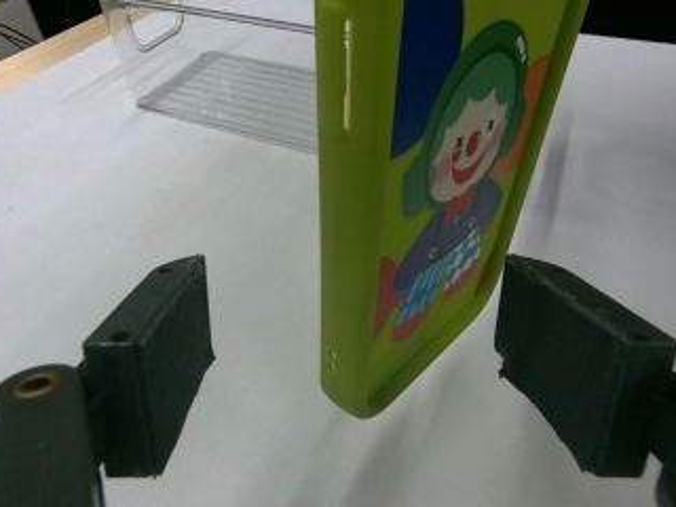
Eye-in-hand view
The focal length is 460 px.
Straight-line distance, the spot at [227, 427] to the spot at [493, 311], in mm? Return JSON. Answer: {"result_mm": 122}
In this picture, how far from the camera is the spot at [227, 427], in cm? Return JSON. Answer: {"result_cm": 16.7}
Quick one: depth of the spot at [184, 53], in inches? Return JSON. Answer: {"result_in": 13.5}
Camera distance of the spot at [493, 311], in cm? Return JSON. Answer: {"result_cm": 20.6}
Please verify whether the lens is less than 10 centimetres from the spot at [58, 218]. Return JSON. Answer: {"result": false}
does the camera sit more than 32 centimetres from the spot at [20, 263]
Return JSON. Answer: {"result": false}
